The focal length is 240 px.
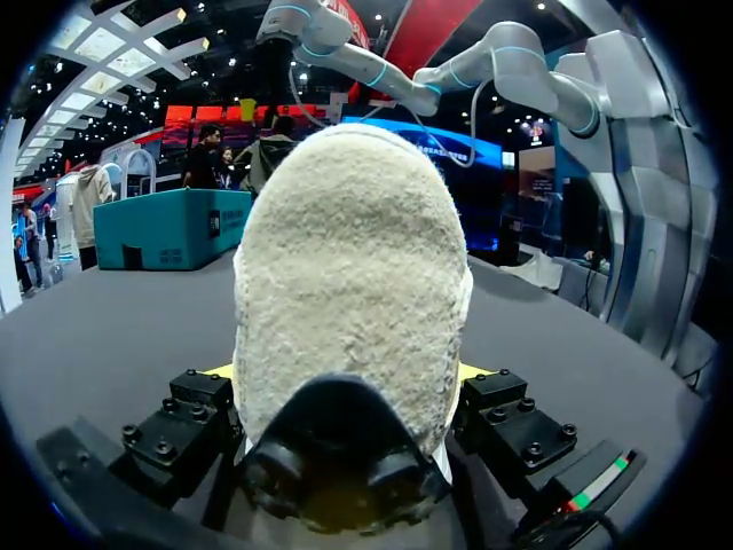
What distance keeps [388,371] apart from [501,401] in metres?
0.05

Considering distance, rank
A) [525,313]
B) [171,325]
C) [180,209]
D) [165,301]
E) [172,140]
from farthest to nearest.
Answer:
[172,140], [180,209], [525,313], [165,301], [171,325]

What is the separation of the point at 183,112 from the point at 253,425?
19.723ft

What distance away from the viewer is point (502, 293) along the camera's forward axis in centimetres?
31.5

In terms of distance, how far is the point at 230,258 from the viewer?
0.44m

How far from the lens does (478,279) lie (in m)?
0.39

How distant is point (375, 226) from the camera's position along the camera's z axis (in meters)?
0.06

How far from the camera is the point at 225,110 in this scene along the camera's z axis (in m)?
3.59

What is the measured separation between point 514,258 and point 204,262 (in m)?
4.45

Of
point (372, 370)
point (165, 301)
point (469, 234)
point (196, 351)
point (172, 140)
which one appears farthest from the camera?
point (172, 140)

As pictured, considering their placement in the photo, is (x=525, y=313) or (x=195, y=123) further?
(x=195, y=123)

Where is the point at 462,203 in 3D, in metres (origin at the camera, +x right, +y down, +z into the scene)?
(1.175, -0.812, 2.510)

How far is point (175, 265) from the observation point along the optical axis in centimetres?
33.2

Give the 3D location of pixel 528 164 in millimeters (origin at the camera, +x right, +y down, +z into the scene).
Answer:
(3548, -2306, 3770)

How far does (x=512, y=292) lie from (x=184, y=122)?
5914mm

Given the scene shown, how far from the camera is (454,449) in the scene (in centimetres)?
8.5

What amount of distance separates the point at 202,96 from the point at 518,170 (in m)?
6.99

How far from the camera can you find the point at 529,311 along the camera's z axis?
0.835 ft

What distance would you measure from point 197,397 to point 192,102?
6009 millimetres

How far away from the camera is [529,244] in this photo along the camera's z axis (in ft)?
13.08

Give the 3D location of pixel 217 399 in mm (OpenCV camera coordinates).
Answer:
(-45, 40, 60)

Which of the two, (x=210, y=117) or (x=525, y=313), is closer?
(x=525, y=313)

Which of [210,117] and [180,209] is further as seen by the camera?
[210,117]
